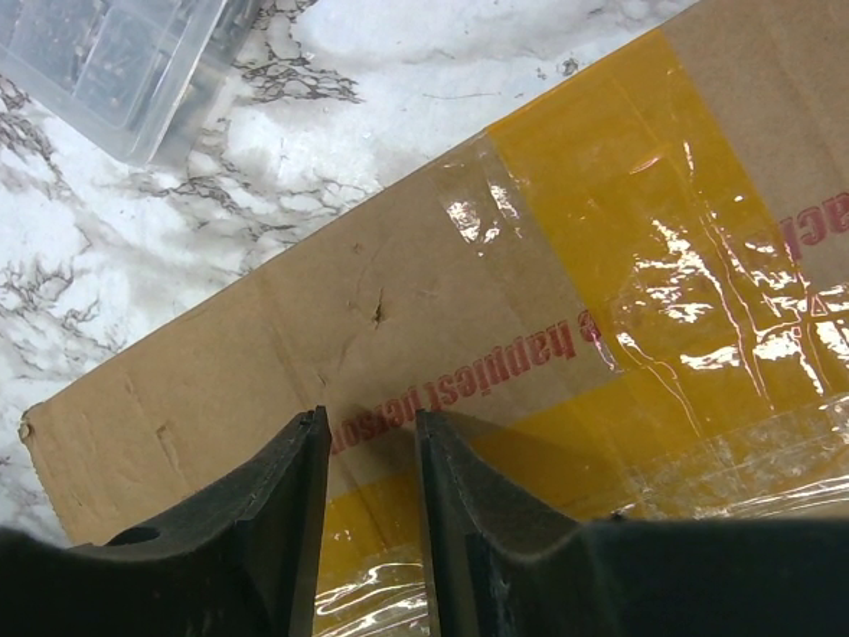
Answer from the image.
Prompt: What lateral offset do the fingertips have to make up to be aligned with the box at (x=607, y=281)? In millimetres, please.
Response: 57 to the right

Prompt: Give me the range from the camera to the box at (x=607, y=281). In millimetres, please. Digits only.
Response: 133

